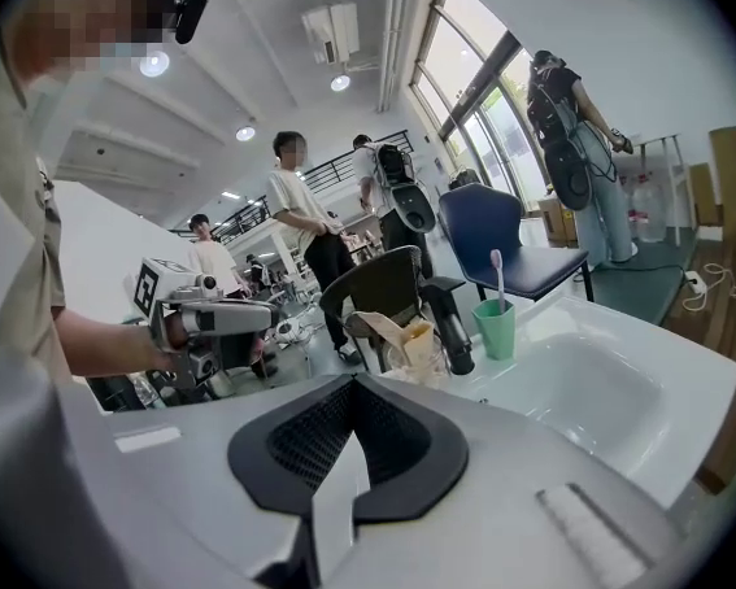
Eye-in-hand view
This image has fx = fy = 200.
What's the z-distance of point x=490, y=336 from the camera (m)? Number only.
0.30

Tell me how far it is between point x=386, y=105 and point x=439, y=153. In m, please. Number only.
2.49

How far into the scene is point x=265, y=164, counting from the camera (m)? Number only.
5.03

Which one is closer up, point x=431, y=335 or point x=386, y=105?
point x=431, y=335

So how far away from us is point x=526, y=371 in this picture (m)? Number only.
0.27

